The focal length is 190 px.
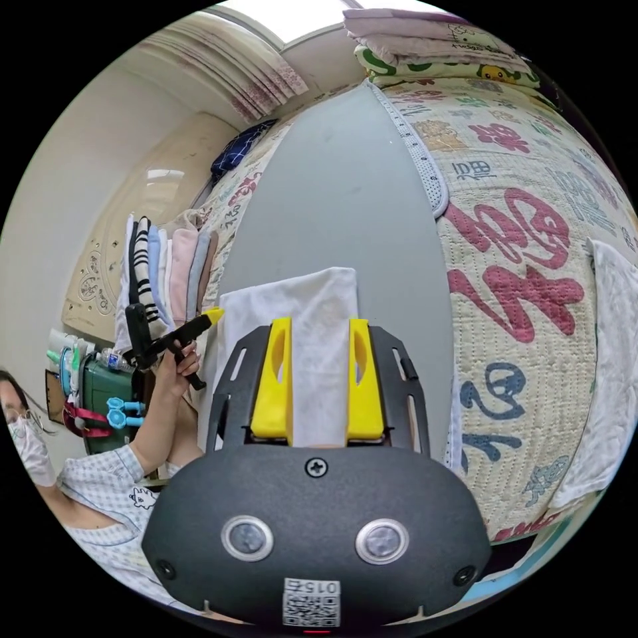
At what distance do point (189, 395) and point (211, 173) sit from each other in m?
1.996

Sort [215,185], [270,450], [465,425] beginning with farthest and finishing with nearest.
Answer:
[215,185] → [465,425] → [270,450]

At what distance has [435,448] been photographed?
0.177 metres

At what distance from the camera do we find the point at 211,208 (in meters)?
0.948

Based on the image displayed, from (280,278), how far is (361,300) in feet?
0.616

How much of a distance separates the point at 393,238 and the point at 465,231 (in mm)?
127

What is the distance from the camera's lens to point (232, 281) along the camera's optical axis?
1.608ft

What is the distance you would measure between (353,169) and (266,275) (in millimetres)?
337

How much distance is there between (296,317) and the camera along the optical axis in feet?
1.041

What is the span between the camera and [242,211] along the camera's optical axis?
0.677m

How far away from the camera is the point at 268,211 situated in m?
0.500

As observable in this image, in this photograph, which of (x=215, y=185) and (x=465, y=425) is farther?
(x=215, y=185)

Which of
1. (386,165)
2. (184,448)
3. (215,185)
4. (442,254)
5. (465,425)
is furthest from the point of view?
(215,185)

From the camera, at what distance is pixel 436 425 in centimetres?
18.5

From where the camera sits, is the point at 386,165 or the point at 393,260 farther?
the point at 386,165

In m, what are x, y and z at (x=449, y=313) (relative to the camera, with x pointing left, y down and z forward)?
(-0.170, -0.015, 0.210)

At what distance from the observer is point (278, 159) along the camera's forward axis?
24.52 inches

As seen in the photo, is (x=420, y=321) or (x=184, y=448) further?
(x=184, y=448)

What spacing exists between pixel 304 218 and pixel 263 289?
0.626 feet

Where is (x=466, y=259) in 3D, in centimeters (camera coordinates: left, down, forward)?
(-22.6, -10.0, 22.5)

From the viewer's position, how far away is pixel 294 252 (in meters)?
0.379

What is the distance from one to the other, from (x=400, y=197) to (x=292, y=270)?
10.05 inches

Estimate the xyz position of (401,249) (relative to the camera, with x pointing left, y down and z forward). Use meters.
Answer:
(-0.127, -0.116, 0.260)
